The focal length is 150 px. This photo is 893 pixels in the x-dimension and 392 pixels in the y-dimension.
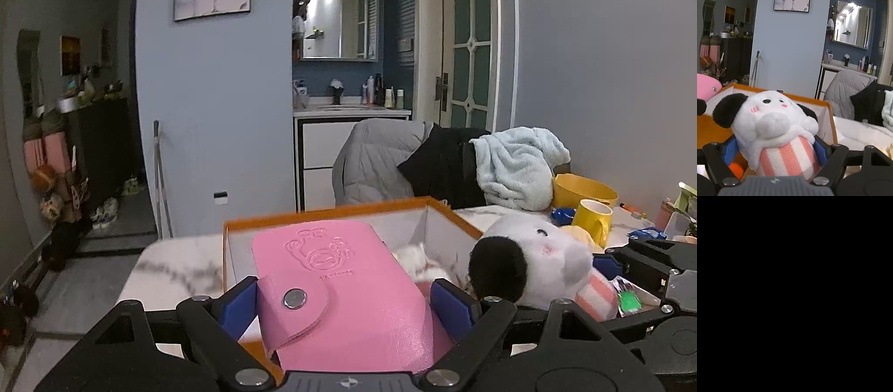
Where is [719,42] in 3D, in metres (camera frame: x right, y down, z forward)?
(-1.385, -1.053, 2.519)

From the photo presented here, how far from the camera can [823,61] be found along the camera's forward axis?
208.6 cm

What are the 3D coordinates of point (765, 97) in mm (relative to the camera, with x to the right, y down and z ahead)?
(-24, -1, 127)

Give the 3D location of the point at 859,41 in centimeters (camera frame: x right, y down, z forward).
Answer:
(103.4, -88.6, 219.2)

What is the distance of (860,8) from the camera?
2.017 meters

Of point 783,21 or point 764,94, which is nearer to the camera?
point 764,94

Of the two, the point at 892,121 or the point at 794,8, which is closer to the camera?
the point at 892,121

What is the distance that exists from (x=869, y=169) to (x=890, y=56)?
80.03 inches

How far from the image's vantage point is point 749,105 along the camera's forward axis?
0.392 ft

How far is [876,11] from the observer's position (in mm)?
1937

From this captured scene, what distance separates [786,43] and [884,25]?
137.9 centimetres

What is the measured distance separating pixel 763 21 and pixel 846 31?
128.3 centimetres

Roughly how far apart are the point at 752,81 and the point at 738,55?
1466mm

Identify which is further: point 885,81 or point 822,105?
point 885,81

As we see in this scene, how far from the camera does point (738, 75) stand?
10.795 feet

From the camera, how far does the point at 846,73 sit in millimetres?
1001

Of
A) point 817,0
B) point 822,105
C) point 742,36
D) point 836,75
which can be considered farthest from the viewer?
point 742,36

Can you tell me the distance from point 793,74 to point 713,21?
78.31 inches

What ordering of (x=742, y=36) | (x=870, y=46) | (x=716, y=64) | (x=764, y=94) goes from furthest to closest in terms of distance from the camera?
1. (x=742, y=36)
2. (x=716, y=64)
3. (x=870, y=46)
4. (x=764, y=94)

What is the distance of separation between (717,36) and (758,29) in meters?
1.259

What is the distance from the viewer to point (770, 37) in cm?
181.9

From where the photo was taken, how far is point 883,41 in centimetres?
172.4

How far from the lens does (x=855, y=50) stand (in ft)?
7.258
